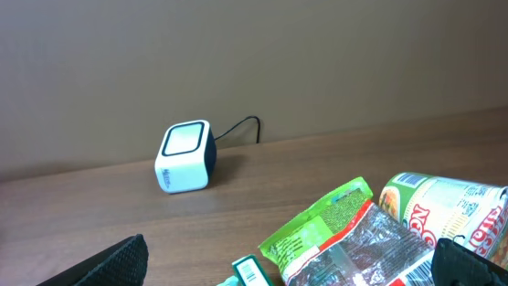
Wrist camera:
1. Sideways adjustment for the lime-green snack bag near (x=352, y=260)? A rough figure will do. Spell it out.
Right by five centimetres.
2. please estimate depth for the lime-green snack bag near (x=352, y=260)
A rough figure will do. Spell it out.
Twenty-six centimetres.
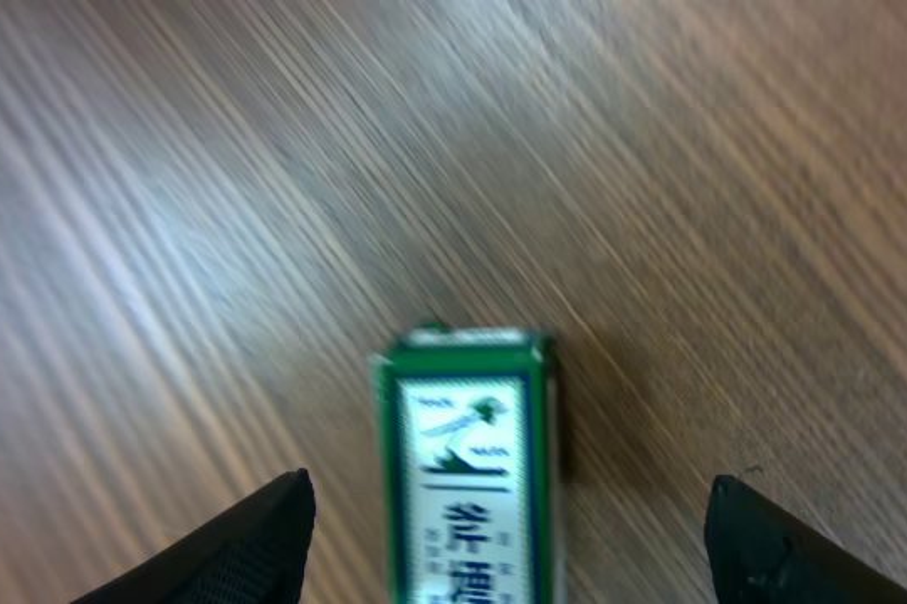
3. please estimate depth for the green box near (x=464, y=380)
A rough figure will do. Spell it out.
Ten centimetres.
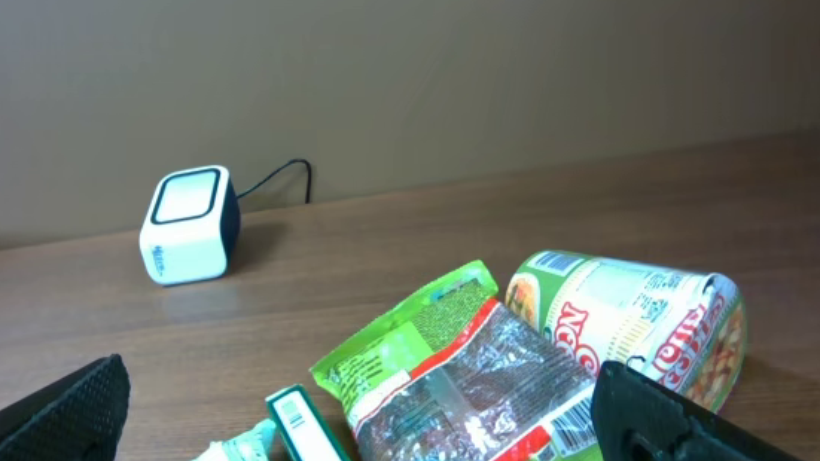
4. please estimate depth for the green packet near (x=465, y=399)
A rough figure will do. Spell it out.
Twenty-six centimetres.
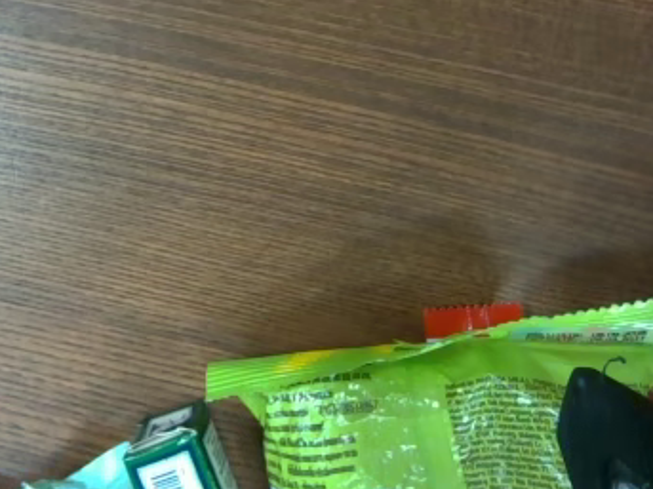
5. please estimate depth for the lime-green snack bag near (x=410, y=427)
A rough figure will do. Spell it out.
Eighteen centimetres.
